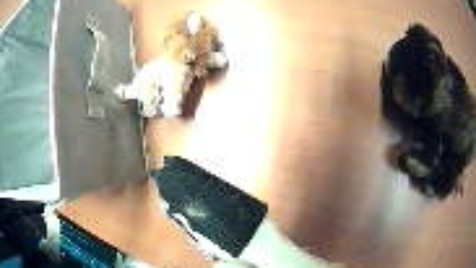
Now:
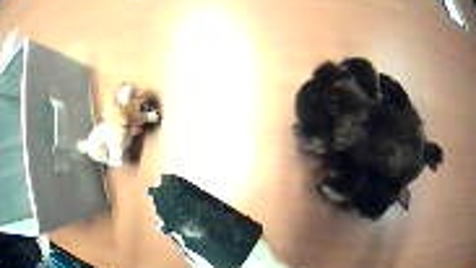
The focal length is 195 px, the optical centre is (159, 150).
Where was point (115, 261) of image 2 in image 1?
[140, 240]
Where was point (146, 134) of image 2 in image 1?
[207, 82]
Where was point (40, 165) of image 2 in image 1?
[69, 106]
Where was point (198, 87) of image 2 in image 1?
[275, 33]
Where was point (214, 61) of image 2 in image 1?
[292, 8]
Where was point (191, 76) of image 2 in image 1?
[265, 21]
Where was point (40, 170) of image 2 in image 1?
[68, 112]
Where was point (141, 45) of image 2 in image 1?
out of view
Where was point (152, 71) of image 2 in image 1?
[215, 12]
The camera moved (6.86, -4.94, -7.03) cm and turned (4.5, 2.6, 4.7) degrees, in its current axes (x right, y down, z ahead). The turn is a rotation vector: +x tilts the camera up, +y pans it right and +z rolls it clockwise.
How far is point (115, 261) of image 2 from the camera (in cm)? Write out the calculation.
Match in image 1: (140, 240)
Lens distortion: too large to triangulate
Depth by eye ≈ 37.6 cm
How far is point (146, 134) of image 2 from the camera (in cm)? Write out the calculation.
Match in image 1: (207, 82)
Lens distortion: small
Without the rotation = (207, 82) rotated by (-4.5, -2.6, -4.7) degrees = (192, 96)
Shift in x = 192 - 146 = 46 px
Pixels from centre = 192 - 159 = 33 px
Depth = (focal length · move right - pixels from centre · move ahead) / shift = (195 · 6.86 - 33 · (-7.03)) / 46 = (1337.7 - (-231.99)) / 46 = 1569.69 / 46 = 34.1 cm
